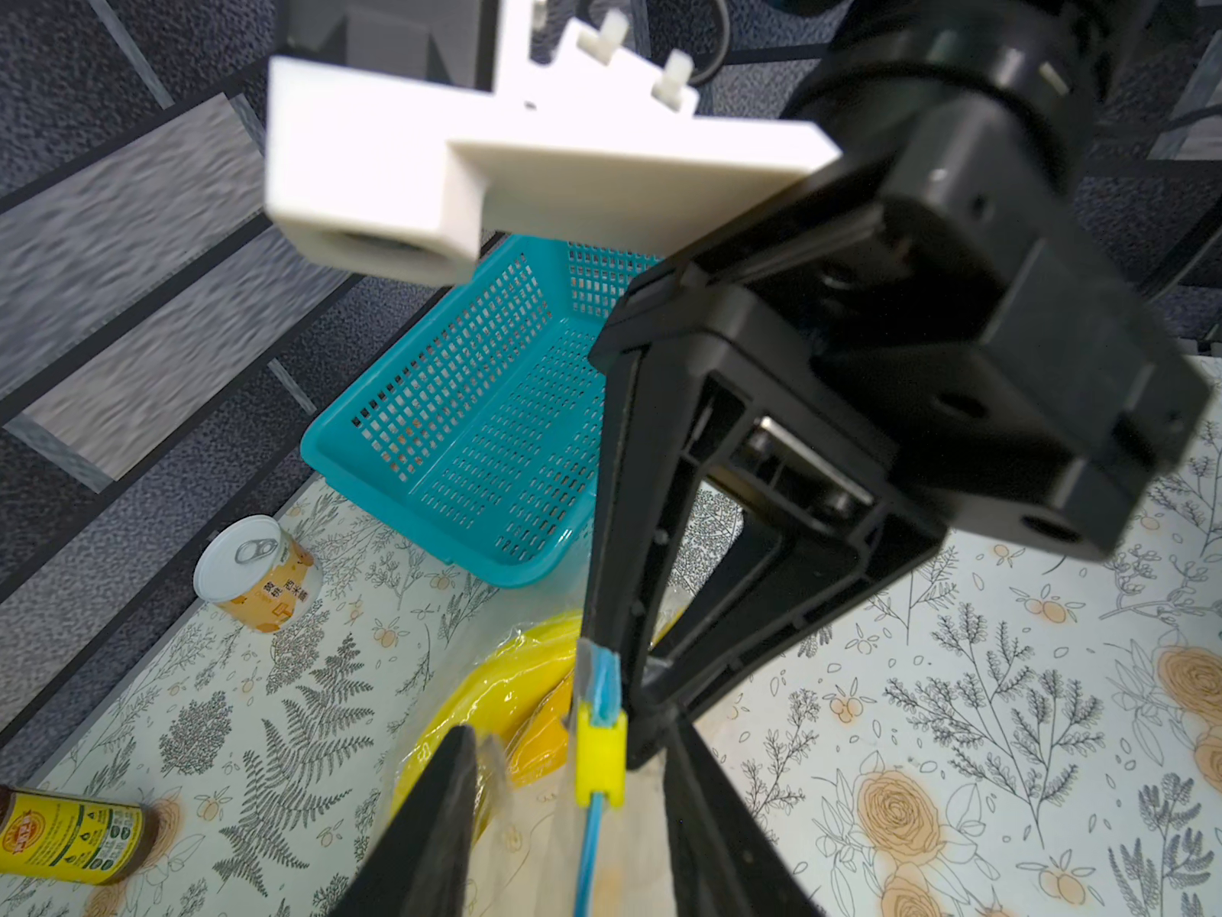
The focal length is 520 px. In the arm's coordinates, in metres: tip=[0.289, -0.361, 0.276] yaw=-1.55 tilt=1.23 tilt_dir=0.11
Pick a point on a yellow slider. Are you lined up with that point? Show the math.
Yellow slider: at (598, 756)
Spot straight below the gripper: (566, 751)
Offset right in the picture ≈ 0.006 m
Offset up in the picture ≈ -0.001 m
Picture right, in the arm's axes = (cos(yaw), sin(yaw)) = (cos(-1.55), sin(-1.55)) = (0.021, -1.000)
Picture up, in the arm's axes = (-sin(yaw), cos(yaw)) = (1.000, 0.021)
Move = offset right × picture right + offset up × picture up = 0.006 × (0.021, -1.000) + (-0.001) × (1.000, 0.021) = (-0.001, -0.006) m
Goal = tip + move = (0.289, -0.361) + (-0.001, -0.006) = (0.288, -0.367) m
Distance to move = √((-0.001)² + (-0.006)²) = 0.006 m
Lined up (within 0.02 m)? 0.006 < 0.02, so yes
